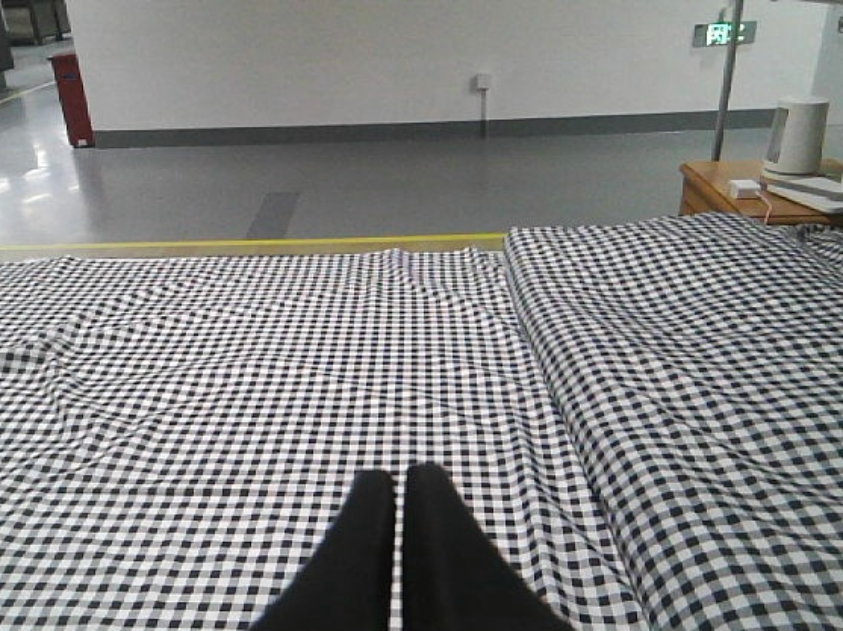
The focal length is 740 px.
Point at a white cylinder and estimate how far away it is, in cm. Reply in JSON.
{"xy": [795, 152], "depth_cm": 180.9}
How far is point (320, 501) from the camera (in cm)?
81.2
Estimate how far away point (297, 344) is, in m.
1.149
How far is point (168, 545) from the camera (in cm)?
76.0
